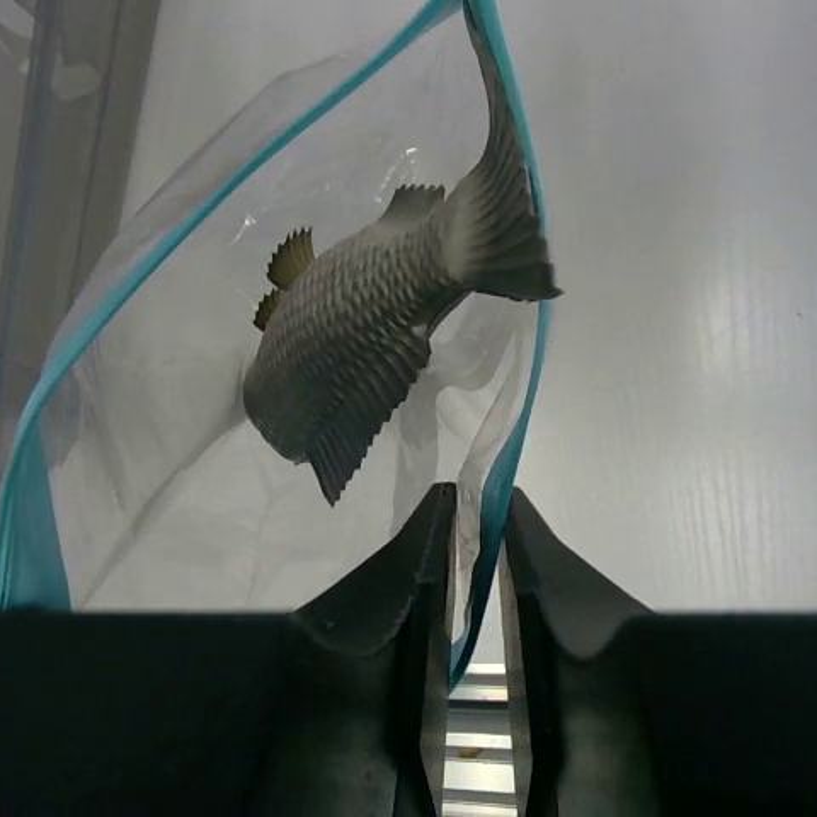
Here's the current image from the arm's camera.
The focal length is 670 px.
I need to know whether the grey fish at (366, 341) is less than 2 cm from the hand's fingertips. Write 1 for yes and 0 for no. 0
